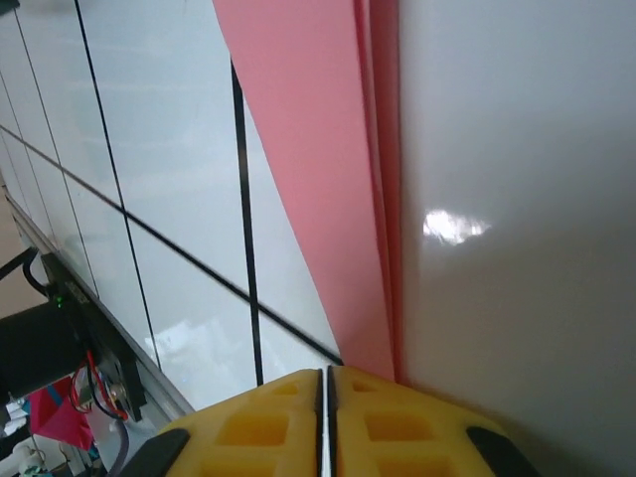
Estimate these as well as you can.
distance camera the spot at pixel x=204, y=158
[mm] around 114 millimeters
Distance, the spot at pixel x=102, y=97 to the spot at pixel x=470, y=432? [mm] around 170 millimeters
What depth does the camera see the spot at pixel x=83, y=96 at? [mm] around 172 millimeters
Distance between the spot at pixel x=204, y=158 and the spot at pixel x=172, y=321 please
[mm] around 100 millimeters
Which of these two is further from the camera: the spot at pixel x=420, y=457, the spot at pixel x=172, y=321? the spot at pixel x=172, y=321
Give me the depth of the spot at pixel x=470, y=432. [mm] around 62 millimeters
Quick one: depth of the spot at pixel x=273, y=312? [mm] around 114 millimeters
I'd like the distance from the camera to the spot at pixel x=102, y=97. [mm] around 157 millimeters
